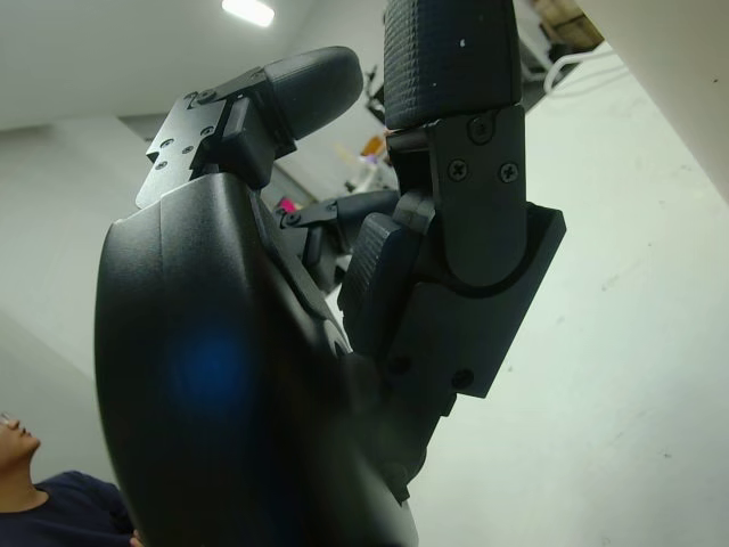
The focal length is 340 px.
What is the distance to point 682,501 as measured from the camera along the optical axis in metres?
0.111

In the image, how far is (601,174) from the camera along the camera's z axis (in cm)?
27.8

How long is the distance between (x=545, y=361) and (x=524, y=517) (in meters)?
0.083

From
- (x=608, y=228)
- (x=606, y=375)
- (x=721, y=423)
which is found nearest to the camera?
(x=721, y=423)

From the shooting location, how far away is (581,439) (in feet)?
0.507

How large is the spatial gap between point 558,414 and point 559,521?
0.159 ft

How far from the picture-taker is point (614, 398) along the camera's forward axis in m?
0.155

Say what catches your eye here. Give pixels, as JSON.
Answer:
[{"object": "person", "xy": [34, 501]}]

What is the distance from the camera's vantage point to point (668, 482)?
118mm

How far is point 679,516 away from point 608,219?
7.32 inches

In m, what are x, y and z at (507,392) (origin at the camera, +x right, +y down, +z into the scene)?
(0.093, 0.078, 0.207)

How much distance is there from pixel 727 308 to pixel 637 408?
0.057 metres

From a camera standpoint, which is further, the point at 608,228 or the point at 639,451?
the point at 608,228

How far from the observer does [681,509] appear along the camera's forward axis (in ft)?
0.361

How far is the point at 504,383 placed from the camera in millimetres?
215

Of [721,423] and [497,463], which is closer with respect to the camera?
[721,423]

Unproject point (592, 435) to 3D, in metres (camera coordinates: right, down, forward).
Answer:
(0.107, 0.077, 0.152)

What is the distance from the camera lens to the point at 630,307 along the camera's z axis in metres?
0.178
